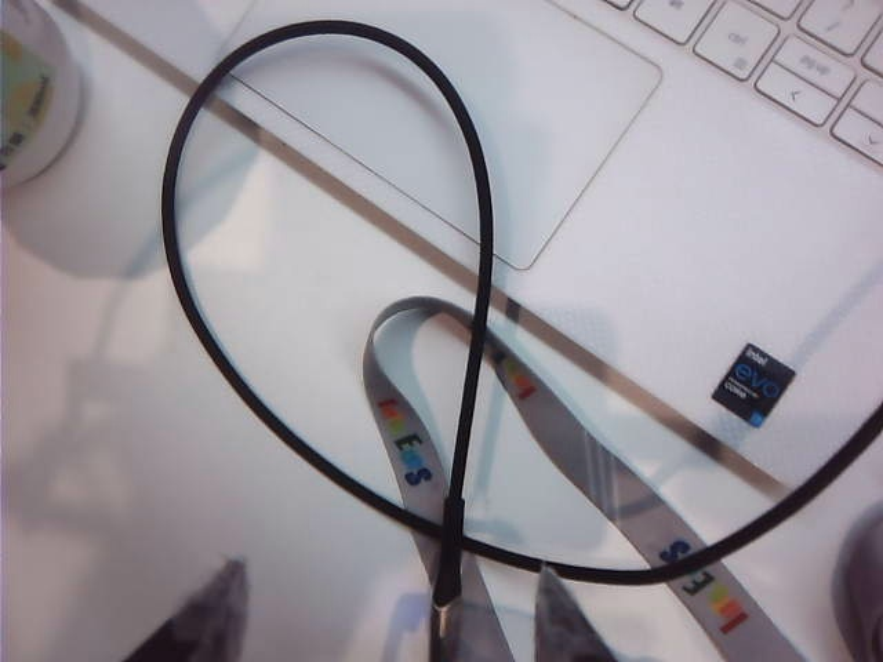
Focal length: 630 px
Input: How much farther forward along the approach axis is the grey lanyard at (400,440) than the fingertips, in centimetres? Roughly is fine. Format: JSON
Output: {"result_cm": 7}
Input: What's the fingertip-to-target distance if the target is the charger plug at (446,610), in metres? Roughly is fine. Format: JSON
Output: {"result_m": 0.09}
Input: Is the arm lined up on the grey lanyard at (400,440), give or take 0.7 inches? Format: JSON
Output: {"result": false}
